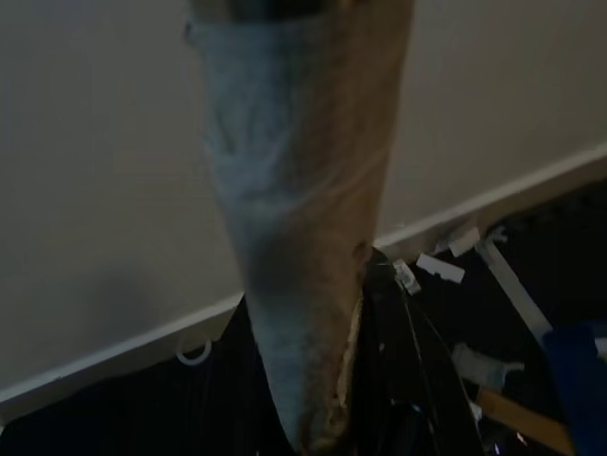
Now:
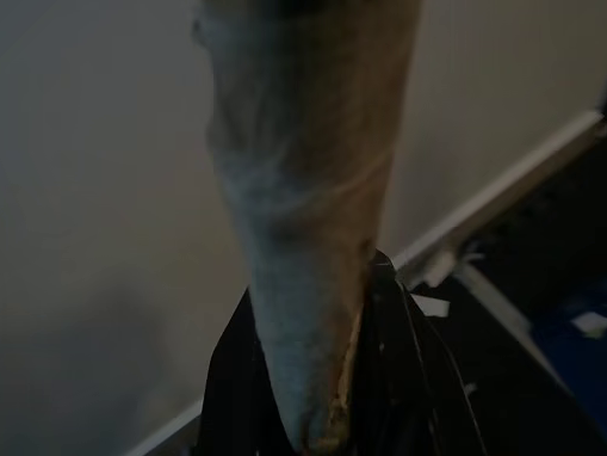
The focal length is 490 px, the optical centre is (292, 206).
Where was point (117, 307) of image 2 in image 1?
[199, 186]
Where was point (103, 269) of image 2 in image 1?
[199, 148]
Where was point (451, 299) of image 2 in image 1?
[466, 269]
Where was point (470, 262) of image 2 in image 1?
[494, 242]
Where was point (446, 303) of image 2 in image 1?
[462, 272]
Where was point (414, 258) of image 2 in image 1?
[444, 225]
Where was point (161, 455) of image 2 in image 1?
[189, 338]
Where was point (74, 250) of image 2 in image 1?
[184, 124]
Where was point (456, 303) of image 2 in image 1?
[472, 275]
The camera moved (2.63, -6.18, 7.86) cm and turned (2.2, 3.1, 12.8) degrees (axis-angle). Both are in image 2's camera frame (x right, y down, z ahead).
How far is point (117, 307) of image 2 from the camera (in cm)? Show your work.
Same point in image 1: (199, 186)
Lens distortion: small
Without the rotation = (199, 186) rotated by (-2.2, -3.1, -12.8) degrees = (171, 229)
Parallax in y = 229 - 307 = -78 px
Pixels from centre = 229 - 206 = 23 px
Depth = (focal length * move down - pixels from centre * move ahead) / parallax = (490 * (-6.18) - 23 * 7.86) / (-78) = (-3028.2 - 180.78) / (-78) = -3208.98 / (-78) = 41.1 cm
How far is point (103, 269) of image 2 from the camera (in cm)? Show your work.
Same point in image 1: (199, 148)
Lens distortion: small
Without the rotation = (199, 148) rotated by (-2.2, -3.1, -12.8) degrees = (163, 191)
Parallax in y = 191 - 269 = -78 px
Pixels from centre = 191 - 206 = -15 px
Depth = (focal length * move down - pixels from centre * move ahead) / parallax = (490 * (-6.18) - (-15) * 7.86) / (-78) = (-3028.2 - (-117.9)) / (-78) = -2910.3 / (-78) = 37.3 cm
